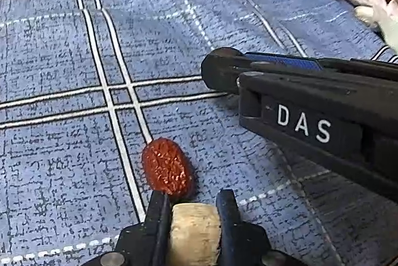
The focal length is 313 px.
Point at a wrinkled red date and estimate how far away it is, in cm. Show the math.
Position in the image: (166, 166)
Edge pixels: (146, 180), (190, 161)
Apparent size = sqrt((190 - 146)^2 + (180 - 161)^2) = 48 px
Real size ≈ 2.1 cm
Depth = focal length * real size / apparent size = 313 * 2.1 / 48 = 13.7 cm
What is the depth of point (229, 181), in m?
0.153
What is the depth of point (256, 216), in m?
0.143
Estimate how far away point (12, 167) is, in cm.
12.9
